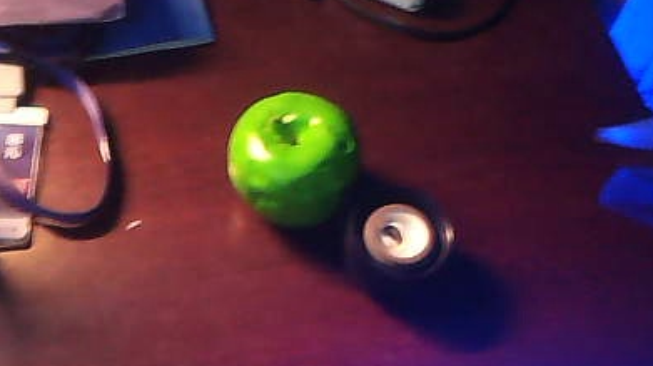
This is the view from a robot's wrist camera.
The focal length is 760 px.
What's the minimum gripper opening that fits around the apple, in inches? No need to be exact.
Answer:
~3 inches
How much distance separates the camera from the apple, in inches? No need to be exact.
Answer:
~17 inches
